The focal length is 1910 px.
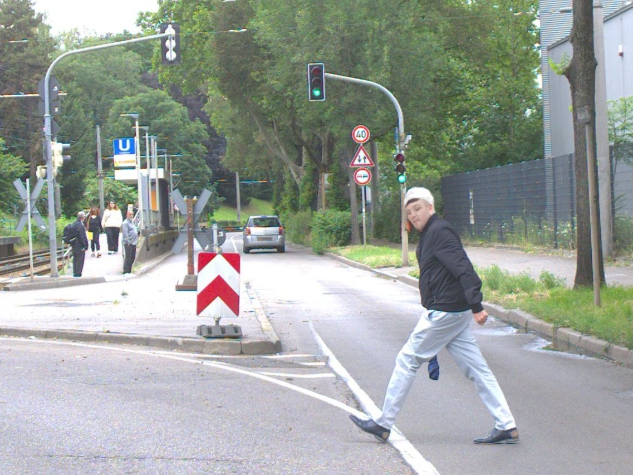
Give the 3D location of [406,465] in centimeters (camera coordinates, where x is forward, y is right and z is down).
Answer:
(1200, 56, 142)

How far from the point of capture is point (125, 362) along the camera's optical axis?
19.8 meters

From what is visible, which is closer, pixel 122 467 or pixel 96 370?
pixel 122 467

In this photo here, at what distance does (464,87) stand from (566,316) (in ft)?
173

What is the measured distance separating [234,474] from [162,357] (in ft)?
30.0

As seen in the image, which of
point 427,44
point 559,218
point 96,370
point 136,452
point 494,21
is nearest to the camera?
point 136,452

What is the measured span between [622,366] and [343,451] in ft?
26.7

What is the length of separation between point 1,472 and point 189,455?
1478 mm

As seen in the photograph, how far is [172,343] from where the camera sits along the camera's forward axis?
22.0 m

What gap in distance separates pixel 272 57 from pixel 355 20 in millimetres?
10290

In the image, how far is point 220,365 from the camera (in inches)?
771

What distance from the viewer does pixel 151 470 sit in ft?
37.4

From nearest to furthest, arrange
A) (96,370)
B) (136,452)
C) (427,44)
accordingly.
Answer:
(136,452)
(96,370)
(427,44)

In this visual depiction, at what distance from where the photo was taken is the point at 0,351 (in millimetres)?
21317

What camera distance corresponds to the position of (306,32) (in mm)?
66102

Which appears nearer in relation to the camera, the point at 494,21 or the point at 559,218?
the point at 559,218

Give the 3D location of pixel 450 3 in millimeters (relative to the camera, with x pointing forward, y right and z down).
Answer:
(73680, 5156, -8947)

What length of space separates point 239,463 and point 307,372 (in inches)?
275

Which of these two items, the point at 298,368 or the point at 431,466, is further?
the point at 298,368

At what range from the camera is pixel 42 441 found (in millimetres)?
12691

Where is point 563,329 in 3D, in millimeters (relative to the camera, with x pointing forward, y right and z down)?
(25115, 3224, 1192)

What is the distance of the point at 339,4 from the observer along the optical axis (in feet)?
225

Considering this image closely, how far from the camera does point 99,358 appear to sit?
20.4 metres
